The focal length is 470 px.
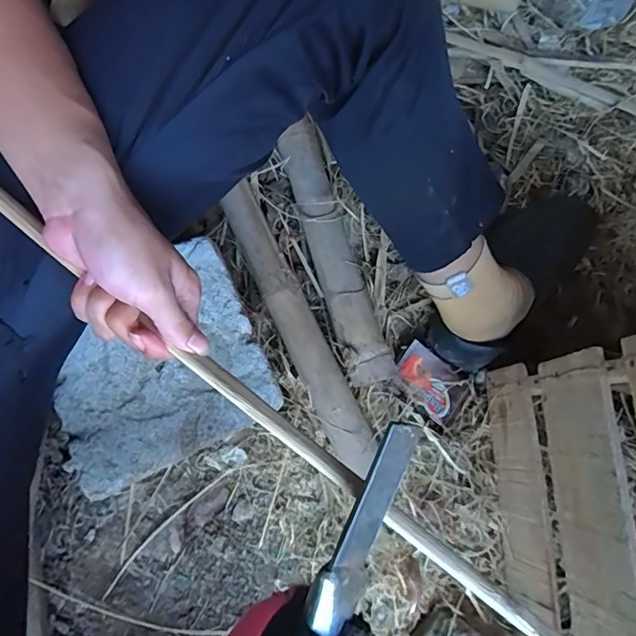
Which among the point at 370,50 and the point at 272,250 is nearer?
the point at 370,50

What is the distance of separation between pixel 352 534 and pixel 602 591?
23.4 cm

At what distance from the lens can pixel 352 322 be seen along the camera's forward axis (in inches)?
22.05

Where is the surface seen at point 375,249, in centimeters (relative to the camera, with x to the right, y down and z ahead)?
(7.8, -9.7, 63.9)

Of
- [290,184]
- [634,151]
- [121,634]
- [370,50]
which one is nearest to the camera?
[370,50]

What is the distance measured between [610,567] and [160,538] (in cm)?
41.2

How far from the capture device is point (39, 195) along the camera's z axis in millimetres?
285

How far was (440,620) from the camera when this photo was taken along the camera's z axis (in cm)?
51.4

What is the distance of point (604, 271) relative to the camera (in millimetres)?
651

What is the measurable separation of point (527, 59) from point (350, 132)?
1.502 feet

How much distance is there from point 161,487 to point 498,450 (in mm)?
384

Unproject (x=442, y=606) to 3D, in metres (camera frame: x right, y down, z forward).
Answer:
(0.125, 0.283, 0.522)

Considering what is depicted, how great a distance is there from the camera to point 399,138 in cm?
37.4

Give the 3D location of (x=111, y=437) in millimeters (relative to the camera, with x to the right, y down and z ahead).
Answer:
(-190, 105, 452)

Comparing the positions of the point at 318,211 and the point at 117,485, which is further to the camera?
the point at 318,211

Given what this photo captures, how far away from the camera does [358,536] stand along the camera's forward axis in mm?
301

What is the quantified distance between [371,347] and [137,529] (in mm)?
313

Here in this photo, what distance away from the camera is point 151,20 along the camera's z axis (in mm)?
329

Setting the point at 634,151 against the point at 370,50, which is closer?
the point at 370,50

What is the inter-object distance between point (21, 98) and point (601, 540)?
20.15 inches

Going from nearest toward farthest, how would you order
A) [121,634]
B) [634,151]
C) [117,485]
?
[117,485] → [121,634] → [634,151]

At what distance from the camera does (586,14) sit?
0.670 m

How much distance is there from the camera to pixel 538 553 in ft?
1.614
